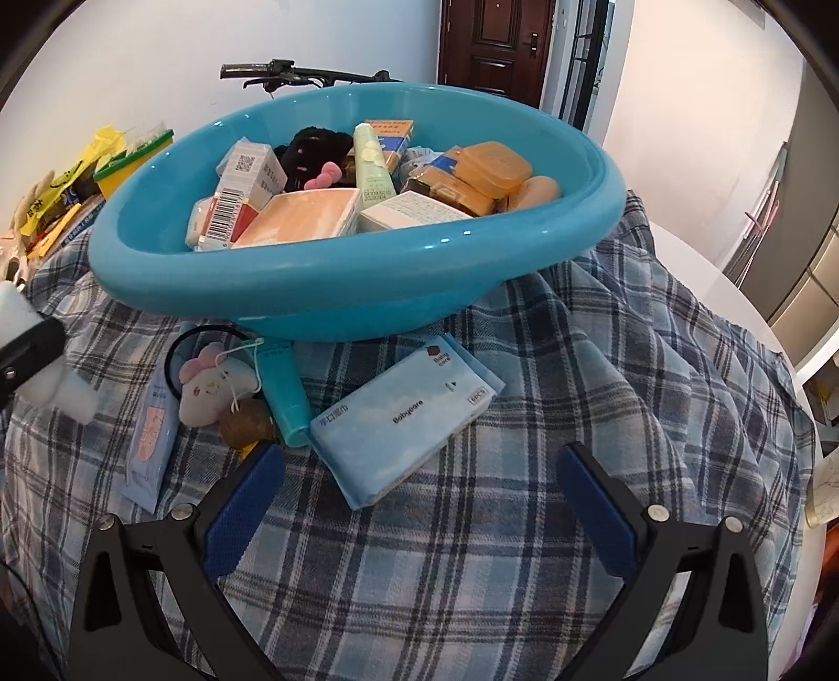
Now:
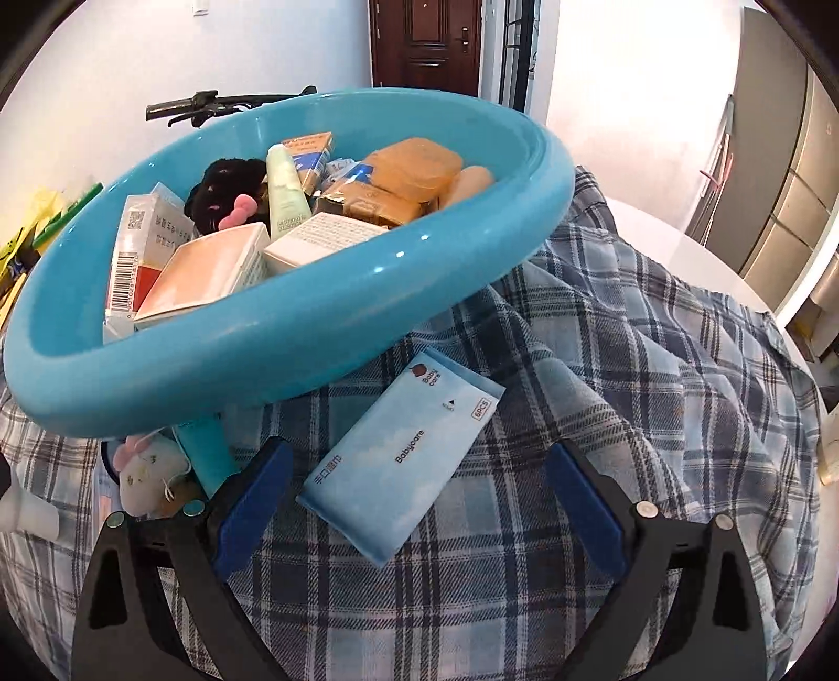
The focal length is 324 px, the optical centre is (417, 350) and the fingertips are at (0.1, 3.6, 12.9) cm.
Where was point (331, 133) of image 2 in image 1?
[413, 121]
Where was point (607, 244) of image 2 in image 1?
[644, 262]
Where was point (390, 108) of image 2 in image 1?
[469, 109]
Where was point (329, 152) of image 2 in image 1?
[410, 138]
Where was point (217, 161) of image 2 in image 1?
[308, 128]
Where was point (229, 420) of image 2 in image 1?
[303, 356]
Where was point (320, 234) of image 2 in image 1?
[411, 209]
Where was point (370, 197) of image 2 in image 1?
[453, 185]
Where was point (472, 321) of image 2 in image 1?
[524, 305]
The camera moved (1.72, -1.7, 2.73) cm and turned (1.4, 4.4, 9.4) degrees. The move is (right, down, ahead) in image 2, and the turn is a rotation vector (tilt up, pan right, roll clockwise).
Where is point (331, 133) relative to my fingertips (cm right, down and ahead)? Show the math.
Same point in image 1: (413, 121)
Lens distortion: too large to triangulate
Estimated depth ≈ 23.6 cm
Right of the camera ≈ -7.8 cm
Down from the camera ≈ -19.6 cm
Offset = (right, down, depth) - fingertips = (-7.8, -19.6, 23.6) - (0.1, 3.6, 12.9) = (-7.9, -23.2, 10.7) cm
Is that point where the fingertips would close? no
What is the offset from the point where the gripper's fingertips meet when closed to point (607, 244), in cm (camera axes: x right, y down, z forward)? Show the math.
Same point in image 1: (644, 262)
Lens distortion: too large to triangulate
Estimated depth ≈ 19.6 cm
Right of the camera ≈ 13.8 cm
Down from the camera ≈ -7.7 cm
Offset = (right, down, depth) - fingertips = (13.8, -7.7, 19.6) - (0.1, 3.6, 12.9) = (13.7, -11.3, 6.7) cm
Is that point where the fingertips would close? no
